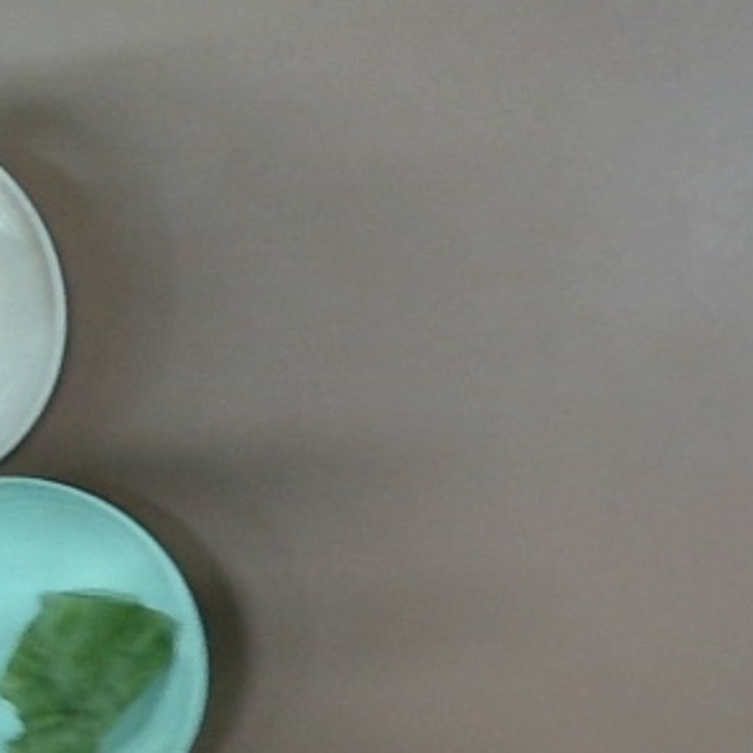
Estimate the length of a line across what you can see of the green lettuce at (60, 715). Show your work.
Actual size ~ 6.4 cm
Edge pixels: (3, 674), (100, 744)
Apparent size = sqrt((100 - 3)**2 + (744 - 674)**2) = 120 px
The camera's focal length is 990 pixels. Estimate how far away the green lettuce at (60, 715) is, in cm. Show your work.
Distance from the camera = focal length * actual size / apparent size = 990 * 6.4 / 120 = 52.8 cm
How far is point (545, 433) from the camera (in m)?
0.51
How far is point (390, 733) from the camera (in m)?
0.54
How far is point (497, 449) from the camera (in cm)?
51.2
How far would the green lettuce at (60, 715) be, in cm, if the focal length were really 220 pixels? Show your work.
Distance from the camera = focal length * actual size / apparent size = 220 * 6.4 / 120 = 11.7 cm
